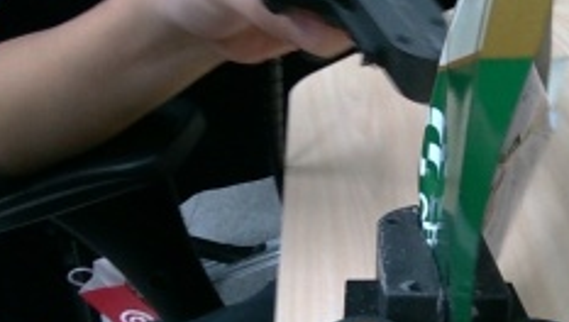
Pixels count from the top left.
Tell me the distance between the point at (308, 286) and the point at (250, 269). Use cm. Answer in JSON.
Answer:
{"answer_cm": 113.3}
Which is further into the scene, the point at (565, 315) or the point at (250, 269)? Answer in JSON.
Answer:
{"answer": "point at (250, 269)"}
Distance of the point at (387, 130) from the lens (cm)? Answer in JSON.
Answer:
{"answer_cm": 37.5}
